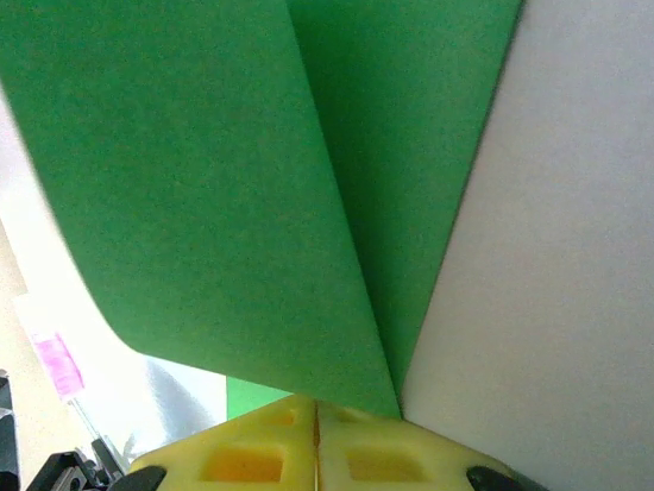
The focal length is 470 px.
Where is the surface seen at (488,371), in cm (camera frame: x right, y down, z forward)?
(2.1, 1.6, 6.1)

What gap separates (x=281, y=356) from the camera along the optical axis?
0.075 m

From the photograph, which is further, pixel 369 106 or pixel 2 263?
pixel 2 263

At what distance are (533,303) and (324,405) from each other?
44mm

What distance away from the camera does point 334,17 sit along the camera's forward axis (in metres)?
0.060

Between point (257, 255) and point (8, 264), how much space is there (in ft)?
2.208

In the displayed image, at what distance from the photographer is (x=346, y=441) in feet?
0.232

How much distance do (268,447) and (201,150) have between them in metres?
0.045

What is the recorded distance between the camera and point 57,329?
17.94 inches

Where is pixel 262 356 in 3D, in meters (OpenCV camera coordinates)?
(-0.010, 0.018, 0.075)

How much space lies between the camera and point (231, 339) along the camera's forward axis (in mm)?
73

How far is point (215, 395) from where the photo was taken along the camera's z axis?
155 mm

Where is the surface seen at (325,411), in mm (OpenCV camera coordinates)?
(0, 29, 81)

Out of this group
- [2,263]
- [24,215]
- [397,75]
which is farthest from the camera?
[2,263]

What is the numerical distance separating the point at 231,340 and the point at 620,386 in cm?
5.2

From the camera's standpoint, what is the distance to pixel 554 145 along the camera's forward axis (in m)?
0.046

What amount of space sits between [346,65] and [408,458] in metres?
0.058

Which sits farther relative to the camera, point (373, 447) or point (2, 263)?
point (2, 263)

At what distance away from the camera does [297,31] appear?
0.065 metres

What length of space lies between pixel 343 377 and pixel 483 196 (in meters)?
0.038

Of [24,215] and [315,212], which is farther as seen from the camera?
[24,215]

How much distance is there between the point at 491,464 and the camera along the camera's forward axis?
0.214ft

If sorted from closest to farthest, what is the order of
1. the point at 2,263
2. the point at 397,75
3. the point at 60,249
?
the point at 397,75
the point at 60,249
the point at 2,263
